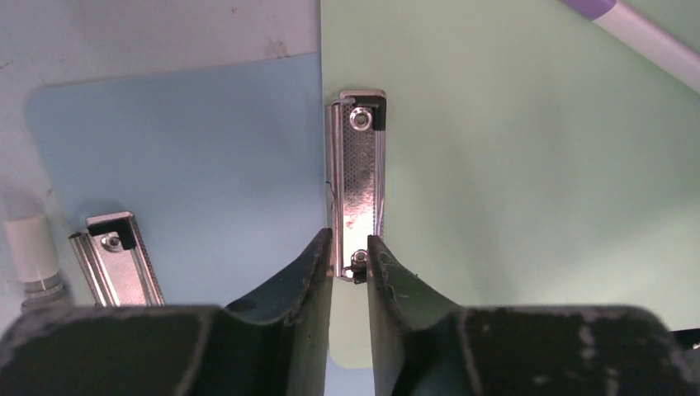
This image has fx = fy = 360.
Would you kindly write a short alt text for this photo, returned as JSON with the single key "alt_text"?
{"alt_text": "A dark two-fingered gripper over a pale green clipboard and a blue one, each with a shiny metal clip."}

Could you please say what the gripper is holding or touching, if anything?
A metal clip's end is between its fingers; contact is unclear.

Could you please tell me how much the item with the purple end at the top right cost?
I'm sorry, but the photo can't show what it cost.

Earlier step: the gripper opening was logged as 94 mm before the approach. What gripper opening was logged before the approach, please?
94 mm

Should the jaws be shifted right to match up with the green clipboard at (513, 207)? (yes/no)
yes

